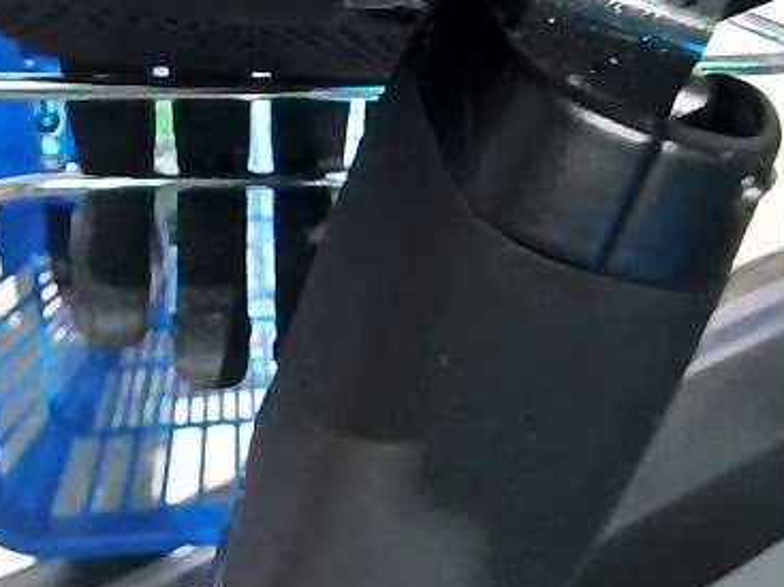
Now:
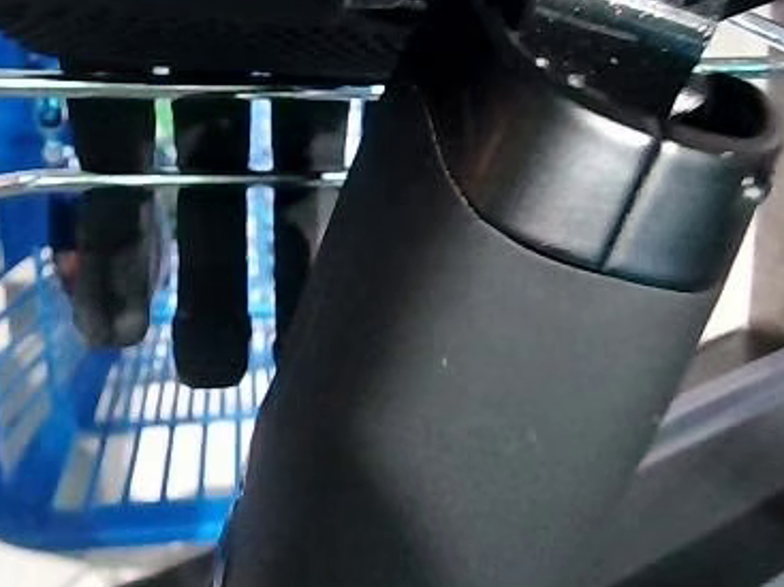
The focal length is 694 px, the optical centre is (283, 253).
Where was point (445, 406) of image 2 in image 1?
moved
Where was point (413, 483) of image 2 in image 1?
moved
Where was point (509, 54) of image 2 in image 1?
on the gripper
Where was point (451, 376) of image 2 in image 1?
moved
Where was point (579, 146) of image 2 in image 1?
moved
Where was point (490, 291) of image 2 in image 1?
moved
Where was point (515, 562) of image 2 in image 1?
moved
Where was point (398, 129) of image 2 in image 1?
on the gripper
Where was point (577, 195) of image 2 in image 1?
moved
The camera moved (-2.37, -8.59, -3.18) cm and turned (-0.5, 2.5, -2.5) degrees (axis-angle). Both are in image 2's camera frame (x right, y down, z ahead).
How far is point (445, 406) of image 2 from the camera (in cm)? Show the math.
Same point in image 1: it moved, so can't triangulate
Estimated depth ~ 7.3 cm
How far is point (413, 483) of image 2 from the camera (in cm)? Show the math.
Same point in image 1: it moved, so can't triangulate
Estimated depth ~ 7.6 cm
